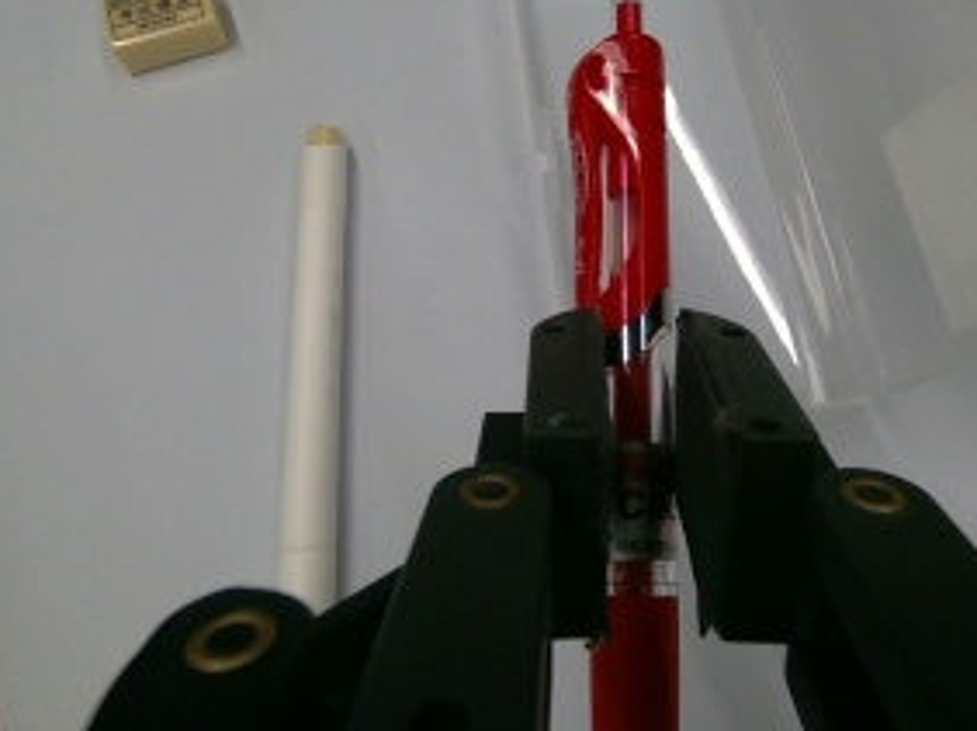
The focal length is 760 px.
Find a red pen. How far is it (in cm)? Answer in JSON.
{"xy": [614, 95], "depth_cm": 9.2}
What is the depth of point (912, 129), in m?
0.178
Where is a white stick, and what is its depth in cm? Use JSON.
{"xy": [313, 393], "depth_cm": 19.0}
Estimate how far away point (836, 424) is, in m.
0.197
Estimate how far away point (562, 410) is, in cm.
7.4
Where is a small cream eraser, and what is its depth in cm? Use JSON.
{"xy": [164, 25], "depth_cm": 22.9}
